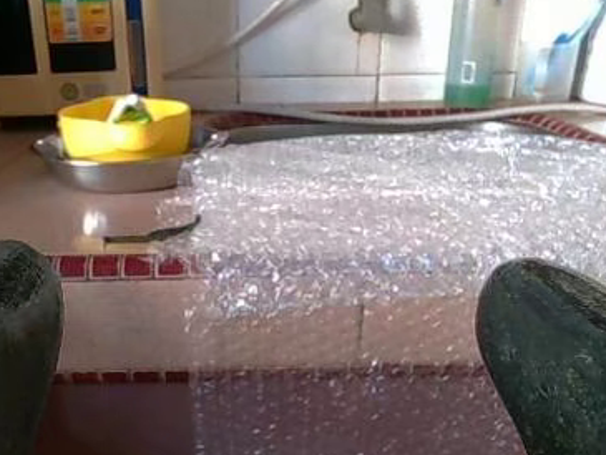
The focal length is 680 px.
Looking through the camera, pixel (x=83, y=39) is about 71.3 cm away.
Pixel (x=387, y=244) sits 39.7 cm from the camera.
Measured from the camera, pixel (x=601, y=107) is 86.6 cm away.
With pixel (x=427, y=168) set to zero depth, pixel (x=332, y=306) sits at -8.6 cm.
